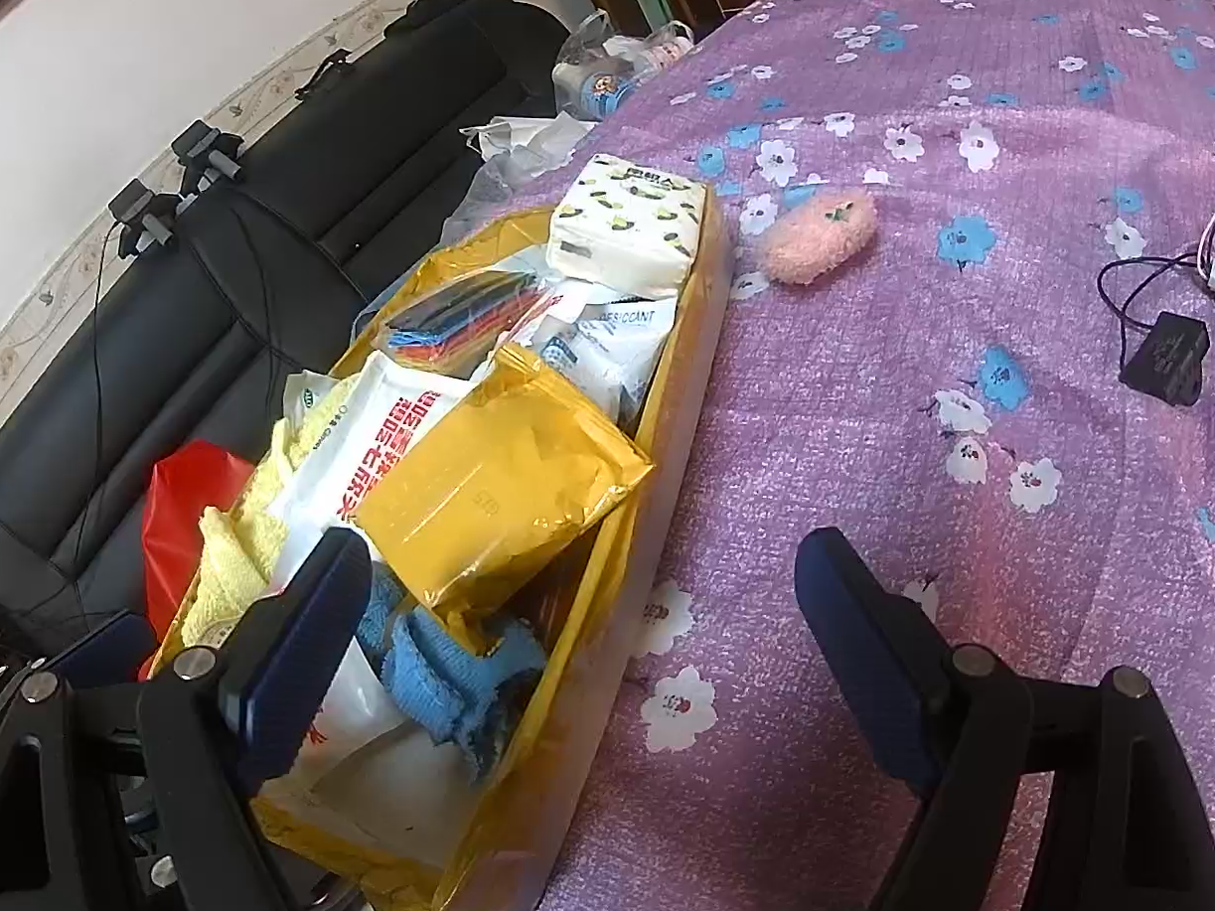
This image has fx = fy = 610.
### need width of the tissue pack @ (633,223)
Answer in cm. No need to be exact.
Just about 6 centimeters.

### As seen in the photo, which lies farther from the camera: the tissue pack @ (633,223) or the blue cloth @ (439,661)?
The more distant is the tissue pack.

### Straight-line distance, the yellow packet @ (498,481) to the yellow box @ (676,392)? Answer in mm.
roughly 71 millimeters

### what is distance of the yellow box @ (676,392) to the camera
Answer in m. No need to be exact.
0.20 meters from the camera.

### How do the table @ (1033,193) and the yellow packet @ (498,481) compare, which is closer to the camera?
The yellow packet, it seems.

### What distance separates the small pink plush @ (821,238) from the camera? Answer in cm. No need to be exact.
Looks like 24 centimeters.

